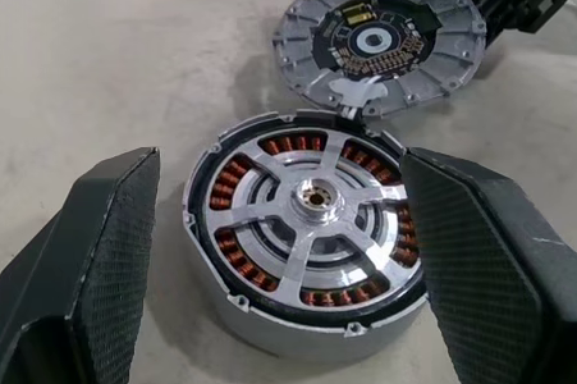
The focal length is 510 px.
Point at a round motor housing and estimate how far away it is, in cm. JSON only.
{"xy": [301, 232], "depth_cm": 16.1}
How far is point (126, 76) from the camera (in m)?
0.25
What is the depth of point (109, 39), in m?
0.28
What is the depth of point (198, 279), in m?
0.17
